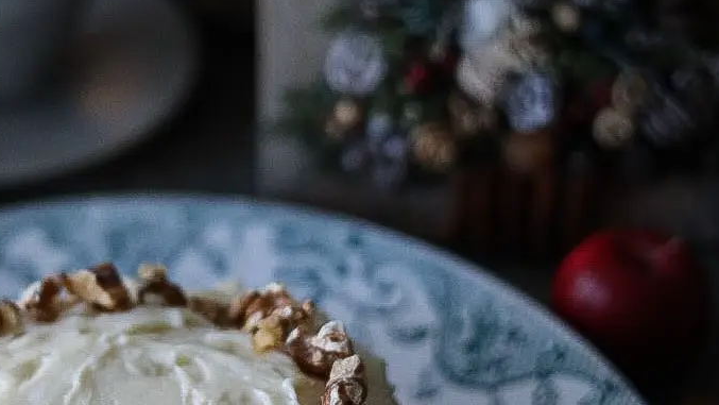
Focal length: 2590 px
[INFO] the red ball ornament at (x=636, y=299) width, estimated: 5.2 centimeters.
[INFO] the red ball ornament at (x=636, y=299) camera depth: 83.2 centimeters.
